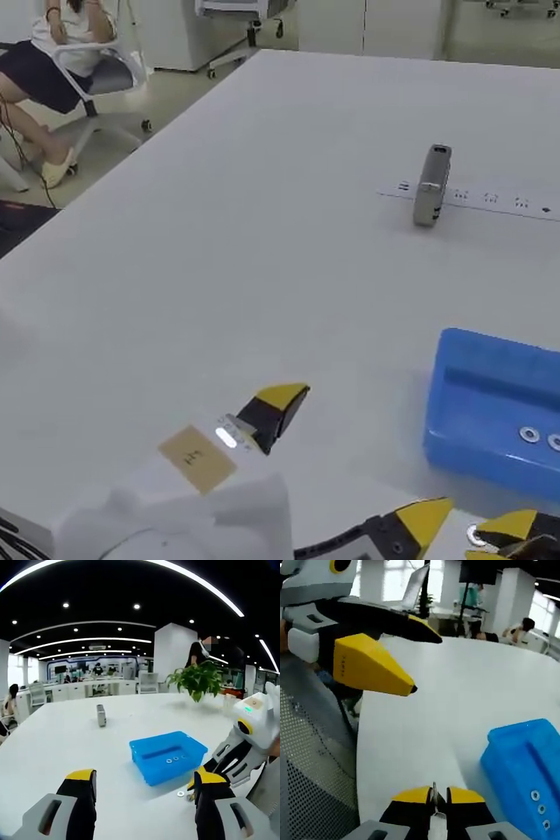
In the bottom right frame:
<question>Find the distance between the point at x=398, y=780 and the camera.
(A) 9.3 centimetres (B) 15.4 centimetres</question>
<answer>B</answer>
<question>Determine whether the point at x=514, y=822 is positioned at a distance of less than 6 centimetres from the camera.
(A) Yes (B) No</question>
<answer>B</answer>
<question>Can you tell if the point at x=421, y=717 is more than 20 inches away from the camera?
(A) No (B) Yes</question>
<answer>A</answer>
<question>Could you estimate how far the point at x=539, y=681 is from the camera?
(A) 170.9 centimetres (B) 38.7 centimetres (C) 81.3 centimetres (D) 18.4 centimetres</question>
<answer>B</answer>
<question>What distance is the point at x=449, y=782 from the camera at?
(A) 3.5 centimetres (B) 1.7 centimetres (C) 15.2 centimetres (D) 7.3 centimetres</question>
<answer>C</answer>
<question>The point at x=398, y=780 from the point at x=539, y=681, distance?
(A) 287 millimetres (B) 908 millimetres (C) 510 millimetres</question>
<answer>C</answer>
